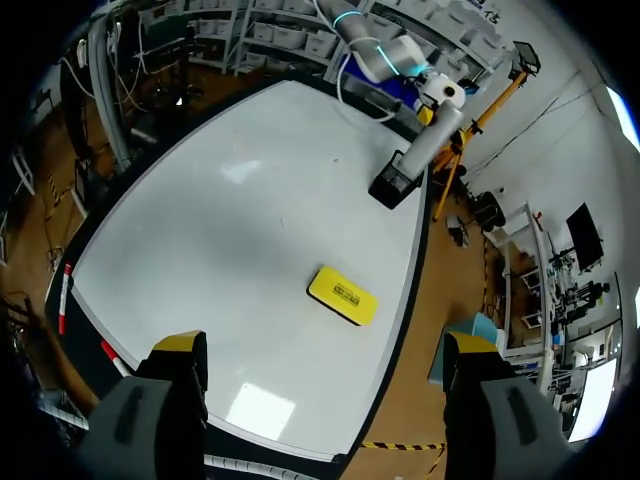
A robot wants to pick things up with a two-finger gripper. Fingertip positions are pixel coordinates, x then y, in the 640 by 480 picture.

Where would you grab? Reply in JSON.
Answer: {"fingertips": [[330, 320], [354, 280]]}

